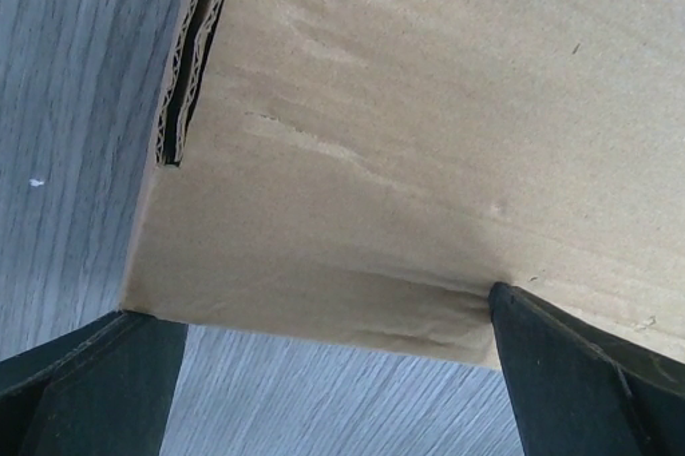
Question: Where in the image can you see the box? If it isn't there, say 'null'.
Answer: column 459, row 121

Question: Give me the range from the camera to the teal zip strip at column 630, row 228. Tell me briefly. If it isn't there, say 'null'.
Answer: null

